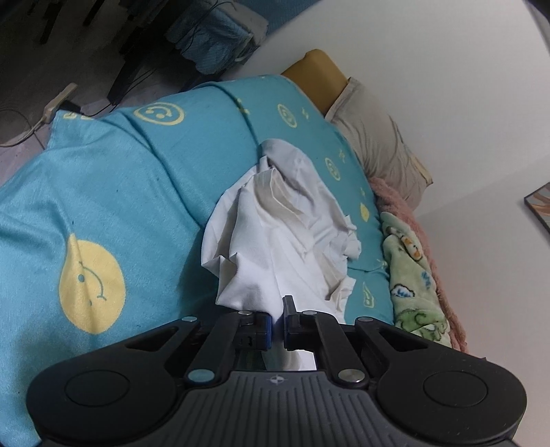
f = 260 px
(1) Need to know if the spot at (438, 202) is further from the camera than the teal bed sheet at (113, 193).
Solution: yes
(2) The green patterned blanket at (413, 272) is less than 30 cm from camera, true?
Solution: no
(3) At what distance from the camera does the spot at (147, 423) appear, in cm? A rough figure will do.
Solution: 4 cm
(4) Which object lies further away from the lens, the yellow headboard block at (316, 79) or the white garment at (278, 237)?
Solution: the yellow headboard block
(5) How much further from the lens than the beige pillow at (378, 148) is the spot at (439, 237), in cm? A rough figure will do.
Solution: 19 cm
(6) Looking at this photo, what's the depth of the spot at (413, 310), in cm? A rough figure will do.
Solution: 63 cm
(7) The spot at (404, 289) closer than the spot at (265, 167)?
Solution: no
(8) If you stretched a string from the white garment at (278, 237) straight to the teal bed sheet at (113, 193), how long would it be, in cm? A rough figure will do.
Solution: 17 cm
